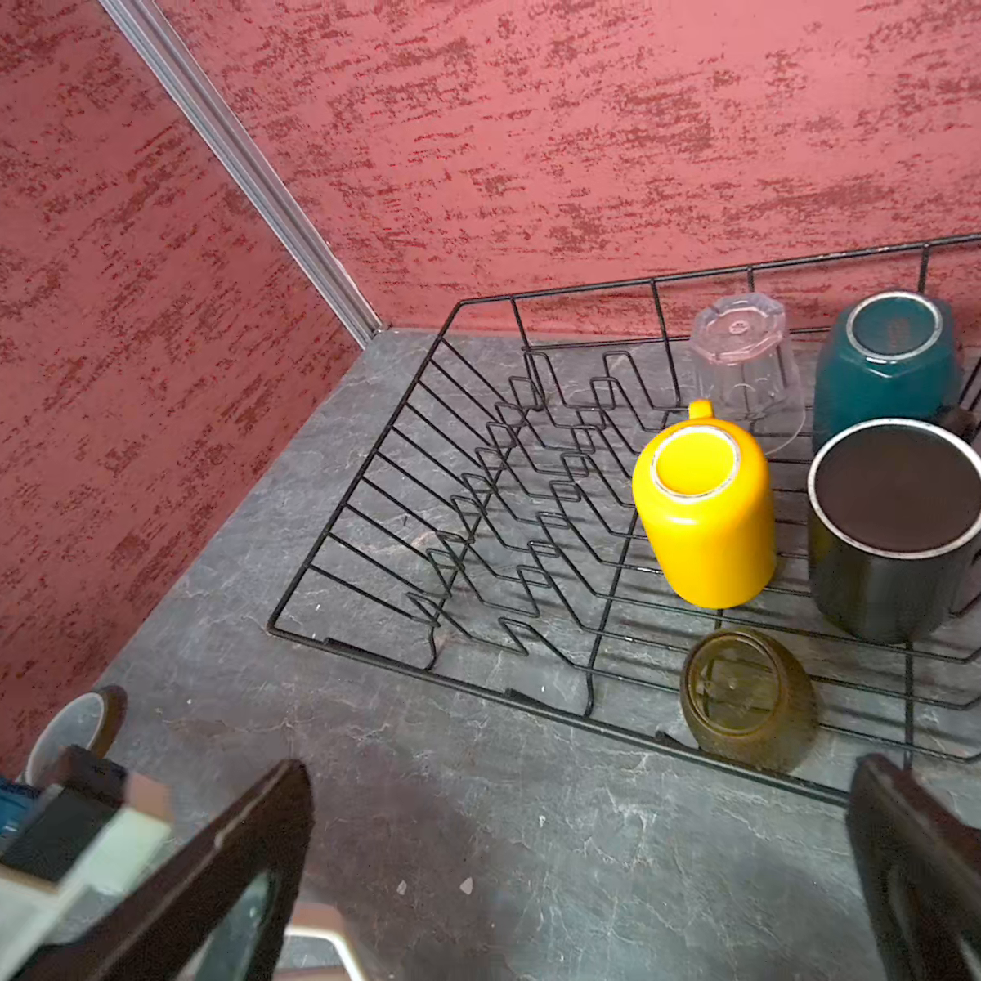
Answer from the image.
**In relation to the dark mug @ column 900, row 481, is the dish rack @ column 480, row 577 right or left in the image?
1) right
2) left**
2

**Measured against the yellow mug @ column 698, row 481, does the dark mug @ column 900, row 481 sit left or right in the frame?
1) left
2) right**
2

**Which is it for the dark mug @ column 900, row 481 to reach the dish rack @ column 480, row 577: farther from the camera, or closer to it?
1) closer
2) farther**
2

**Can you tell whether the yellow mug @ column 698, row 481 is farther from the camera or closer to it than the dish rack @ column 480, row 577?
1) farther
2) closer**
2

